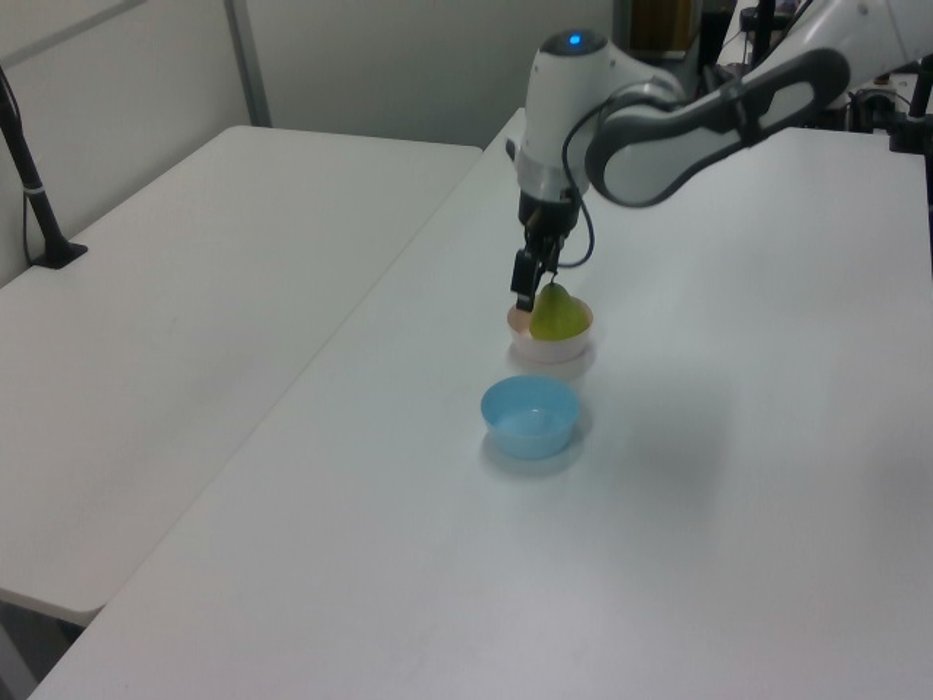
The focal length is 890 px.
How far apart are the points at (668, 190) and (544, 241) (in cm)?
21.4
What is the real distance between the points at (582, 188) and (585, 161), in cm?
3.5
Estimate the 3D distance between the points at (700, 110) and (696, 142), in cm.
3.0
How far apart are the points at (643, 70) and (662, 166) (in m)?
0.132
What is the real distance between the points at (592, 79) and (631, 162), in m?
0.114
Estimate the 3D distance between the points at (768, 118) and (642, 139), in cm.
11.8
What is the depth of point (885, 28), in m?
0.805
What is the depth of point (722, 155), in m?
0.868
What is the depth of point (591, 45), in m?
0.915
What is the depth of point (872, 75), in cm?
83.9
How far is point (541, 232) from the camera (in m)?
1.063
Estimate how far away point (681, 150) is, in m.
0.865
